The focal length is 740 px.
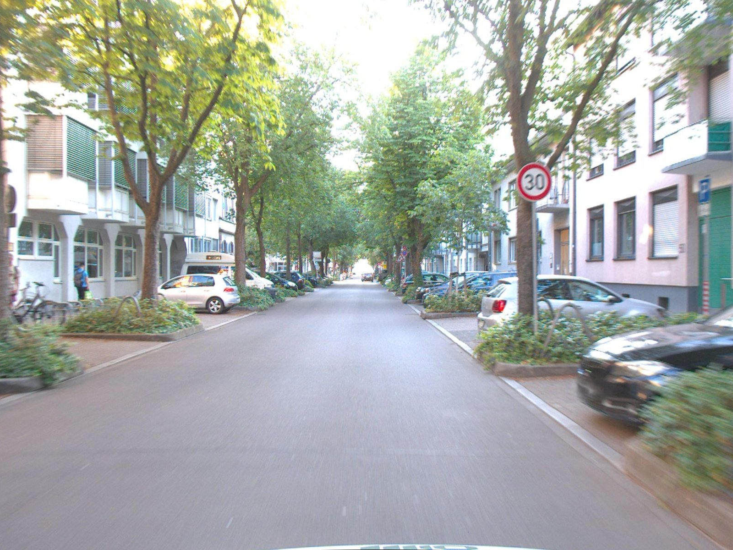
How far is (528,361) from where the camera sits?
450 inches

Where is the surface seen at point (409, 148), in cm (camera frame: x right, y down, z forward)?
(221, -615, 3765)

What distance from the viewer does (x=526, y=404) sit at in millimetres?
8941

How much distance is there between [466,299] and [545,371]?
47.1 ft

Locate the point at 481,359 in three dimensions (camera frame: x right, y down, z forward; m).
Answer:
(2.11, 1.46, 13.48)

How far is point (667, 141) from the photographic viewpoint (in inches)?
869

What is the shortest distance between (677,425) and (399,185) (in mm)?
34166

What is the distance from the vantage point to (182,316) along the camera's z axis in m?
18.8

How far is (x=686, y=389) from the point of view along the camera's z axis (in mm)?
5439

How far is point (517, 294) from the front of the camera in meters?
14.7

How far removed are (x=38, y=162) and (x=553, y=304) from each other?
1794 cm

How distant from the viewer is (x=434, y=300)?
2595 cm

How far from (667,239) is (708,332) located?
15946 millimetres

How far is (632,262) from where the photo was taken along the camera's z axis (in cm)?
2398

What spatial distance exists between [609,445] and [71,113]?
22.5m

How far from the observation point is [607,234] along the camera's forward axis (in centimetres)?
2655

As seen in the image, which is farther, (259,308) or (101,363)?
(259,308)

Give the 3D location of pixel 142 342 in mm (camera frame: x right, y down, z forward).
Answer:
(-5090, 1453, 16904)

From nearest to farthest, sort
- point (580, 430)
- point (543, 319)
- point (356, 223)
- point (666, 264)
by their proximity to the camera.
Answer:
point (580, 430)
point (543, 319)
point (666, 264)
point (356, 223)

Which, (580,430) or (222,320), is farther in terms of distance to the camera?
(222,320)

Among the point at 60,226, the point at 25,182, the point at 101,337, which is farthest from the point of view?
the point at 60,226

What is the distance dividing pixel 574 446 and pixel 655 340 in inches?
51.8

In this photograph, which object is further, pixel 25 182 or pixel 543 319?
pixel 25 182
